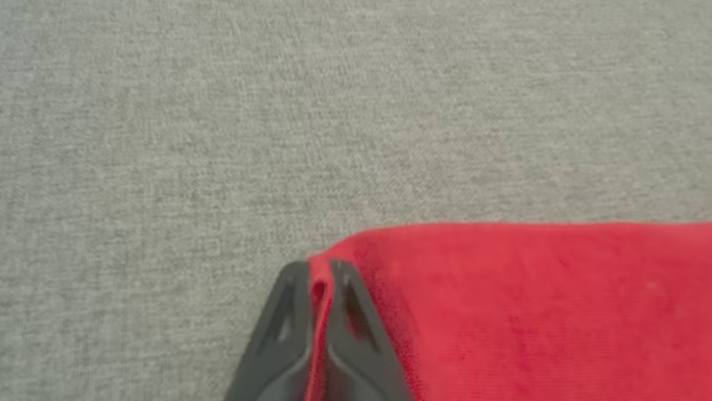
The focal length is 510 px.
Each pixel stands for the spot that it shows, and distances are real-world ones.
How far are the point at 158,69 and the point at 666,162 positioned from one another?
0.142 metres

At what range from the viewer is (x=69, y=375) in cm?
8.5

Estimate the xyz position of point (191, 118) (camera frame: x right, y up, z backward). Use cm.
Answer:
(-4.3, 2.2, -13.1)

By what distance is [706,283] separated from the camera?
11.9 centimetres

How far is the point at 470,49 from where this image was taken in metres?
0.169

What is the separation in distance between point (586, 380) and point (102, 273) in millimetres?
99

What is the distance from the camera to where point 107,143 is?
0.396 feet

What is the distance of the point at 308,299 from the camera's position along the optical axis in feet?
0.297

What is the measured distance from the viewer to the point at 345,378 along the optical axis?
74 millimetres

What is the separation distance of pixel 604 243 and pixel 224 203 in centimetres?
8.8

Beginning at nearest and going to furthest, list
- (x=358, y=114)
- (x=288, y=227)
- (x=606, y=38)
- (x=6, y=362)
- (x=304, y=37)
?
1. (x=6, y=362)
2. (x=288, y=227)
3. (x=358, y=114)
4. (x=304, y=37)
5. (x=606, y=38)

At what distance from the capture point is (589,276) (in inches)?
4.52

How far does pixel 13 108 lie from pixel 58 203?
0.037 m

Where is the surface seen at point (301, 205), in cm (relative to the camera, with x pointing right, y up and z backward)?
(-1.3, -0.1, -11.7)

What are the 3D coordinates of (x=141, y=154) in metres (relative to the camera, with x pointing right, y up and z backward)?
(-0.052, 0.012, -0.120)

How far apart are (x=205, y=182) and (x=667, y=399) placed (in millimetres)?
106

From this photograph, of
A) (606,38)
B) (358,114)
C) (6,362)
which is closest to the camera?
(6,362)

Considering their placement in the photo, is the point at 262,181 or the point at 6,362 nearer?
the point at 6,362

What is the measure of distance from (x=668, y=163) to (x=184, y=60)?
137 millimetres

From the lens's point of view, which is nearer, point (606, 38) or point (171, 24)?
point (171, 24)

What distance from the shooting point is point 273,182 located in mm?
120

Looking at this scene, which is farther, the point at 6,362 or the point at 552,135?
the point at 552,135

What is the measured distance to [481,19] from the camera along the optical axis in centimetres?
18.2
